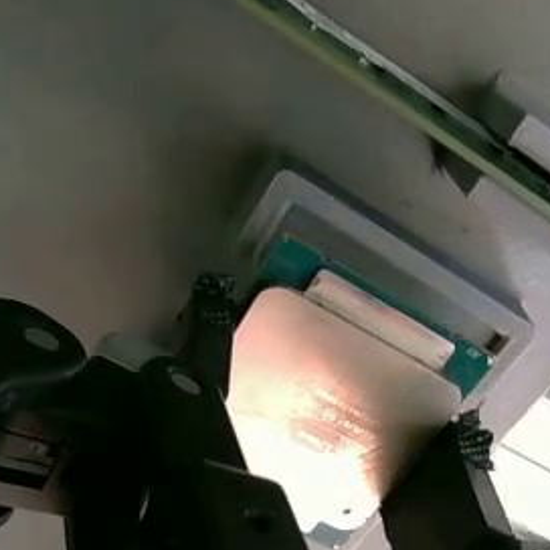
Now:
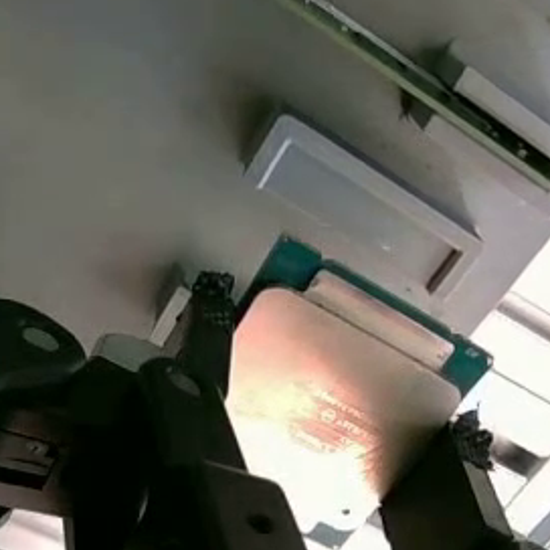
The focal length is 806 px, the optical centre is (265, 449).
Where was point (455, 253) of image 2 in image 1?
[498, 337]
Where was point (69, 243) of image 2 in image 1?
hidden
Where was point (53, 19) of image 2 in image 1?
out of view
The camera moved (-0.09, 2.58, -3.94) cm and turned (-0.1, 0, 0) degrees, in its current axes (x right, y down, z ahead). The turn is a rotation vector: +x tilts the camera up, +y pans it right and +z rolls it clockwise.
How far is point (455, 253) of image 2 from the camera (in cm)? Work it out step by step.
Match in image 1: (498, 337)
Lens distortion: small
Without the rotation = (498, 337) rotated by (0.1, 0, 0) degrees = (498, 336)
Disparity in y = 336 − 253 = 83 px
Pixels from centre = 336 − 449 = -113 px
Depth = (focal length × move down − pixels from centre × move ahead) / disparity = (806 × 2.58 − (-113) × (-3.94)) / 83 = (2079.48 − 445.22) / 83 = 1634.26 / 83 = 19.7 cm
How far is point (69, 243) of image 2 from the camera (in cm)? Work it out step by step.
Match in image 1: hidden, so can't triangulate
Estimated depth ≈ 20.4 cm
